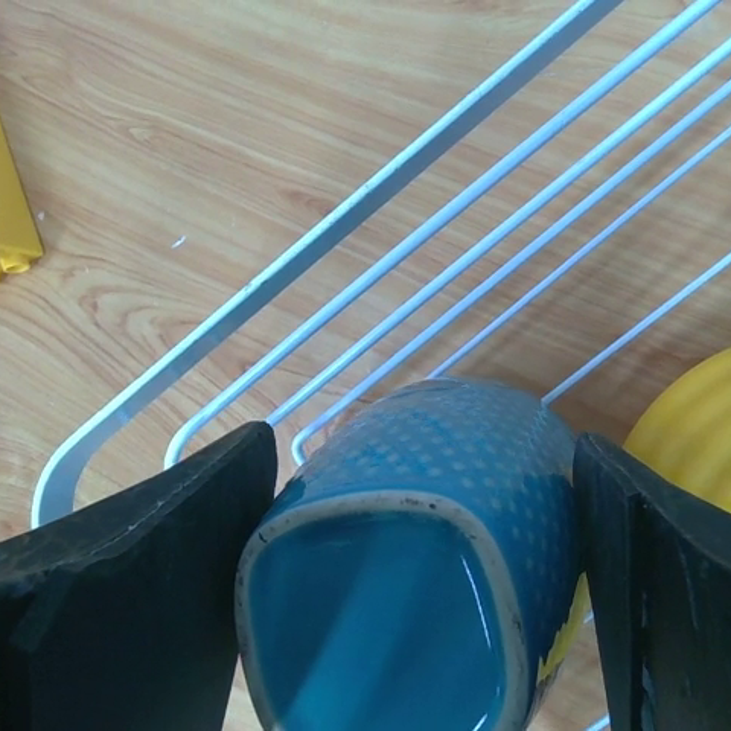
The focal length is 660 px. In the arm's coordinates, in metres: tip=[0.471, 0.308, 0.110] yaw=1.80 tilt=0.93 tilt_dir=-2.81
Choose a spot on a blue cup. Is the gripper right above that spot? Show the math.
Blue cup: pixel (413, 590)
Where the gripper would land: (422, 440)
Offset right in the image ≈ 0.006 m
Offset up in the image ≈ -0.022 m
Image right, in the arm's axes = (cos(yaw), sin(yaw)) = (cos(1.80), sin(1.80)) = (-0.227, 0.974)
Image up, in the arm's axes = (-sin(yaw), cos(yaw)) = (-0.974, -0.227)
Move = offset right × image right + offset up × image up = 0.006 × (-0.227, 0.974) + (-0.022) × (-0.974, -0.227) = (0.020, 0.011) m
Target = tip + move = (0.471, 0.308) + (0.020, 0.011) = (0.491, 0.319) m
Distance to move = √(0.020² + 0.011²) = 0.023 m
Lined up (within 0.02 m)? 0.023 ≥ 0.02, so no
